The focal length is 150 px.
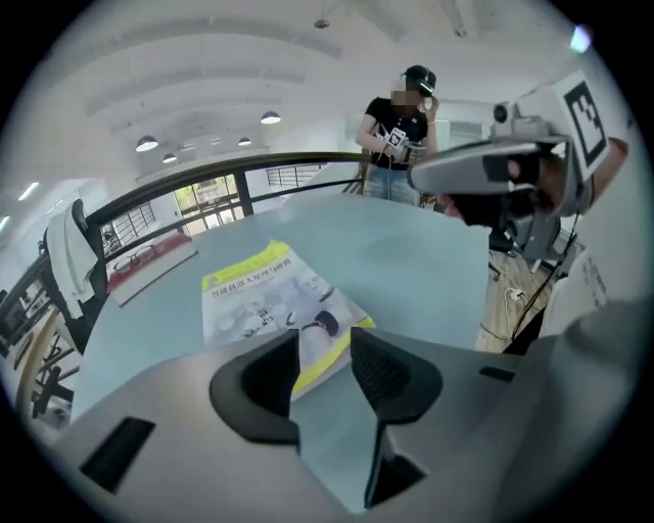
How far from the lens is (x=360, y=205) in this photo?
0.659m

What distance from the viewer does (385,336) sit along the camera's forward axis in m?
0.075

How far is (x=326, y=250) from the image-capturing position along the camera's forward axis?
0.345 m

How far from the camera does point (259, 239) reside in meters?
0.420

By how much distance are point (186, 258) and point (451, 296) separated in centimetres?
62.4

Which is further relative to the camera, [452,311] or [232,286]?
[232,286]

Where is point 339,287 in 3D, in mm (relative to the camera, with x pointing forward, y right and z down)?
(245, 22, 48)

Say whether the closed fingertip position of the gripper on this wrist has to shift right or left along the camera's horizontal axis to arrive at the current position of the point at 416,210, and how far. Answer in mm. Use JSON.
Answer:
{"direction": "right", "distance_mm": 376}

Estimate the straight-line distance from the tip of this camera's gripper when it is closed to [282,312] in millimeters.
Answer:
112

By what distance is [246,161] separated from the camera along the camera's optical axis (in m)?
0.680

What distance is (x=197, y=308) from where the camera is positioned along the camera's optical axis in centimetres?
20.8

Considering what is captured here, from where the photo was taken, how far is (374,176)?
2.735ft

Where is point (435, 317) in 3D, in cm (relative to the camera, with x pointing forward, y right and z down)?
(18.0, 15.2, 8.2)

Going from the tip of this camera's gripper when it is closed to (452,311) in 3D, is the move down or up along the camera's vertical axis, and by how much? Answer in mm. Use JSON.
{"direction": "down", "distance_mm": 25}

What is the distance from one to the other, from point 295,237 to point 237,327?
27.9 cm

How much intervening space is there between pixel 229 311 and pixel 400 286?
269 millimetres

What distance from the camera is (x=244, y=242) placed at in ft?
1.351

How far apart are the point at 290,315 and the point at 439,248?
1.192 feet

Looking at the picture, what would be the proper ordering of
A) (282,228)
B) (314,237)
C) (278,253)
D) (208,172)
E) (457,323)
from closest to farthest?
1. (457,323)
2. (278,253)
3. (314,237)
4. (282,228)
5. (208,172)

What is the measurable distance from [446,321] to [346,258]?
20.4 centimetres

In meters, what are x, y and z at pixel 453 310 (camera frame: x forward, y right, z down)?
(0.184, 0.188, 0.077)

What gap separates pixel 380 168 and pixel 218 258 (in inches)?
36.36

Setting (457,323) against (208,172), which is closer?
(457,323)

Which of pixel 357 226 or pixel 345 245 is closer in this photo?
pixel 345 245

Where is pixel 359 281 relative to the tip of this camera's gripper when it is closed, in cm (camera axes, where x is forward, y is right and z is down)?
(14.4, 4.8, -1.4)

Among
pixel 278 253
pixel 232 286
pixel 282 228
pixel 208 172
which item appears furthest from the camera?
pixel 208 172

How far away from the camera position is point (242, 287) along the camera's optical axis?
242mm
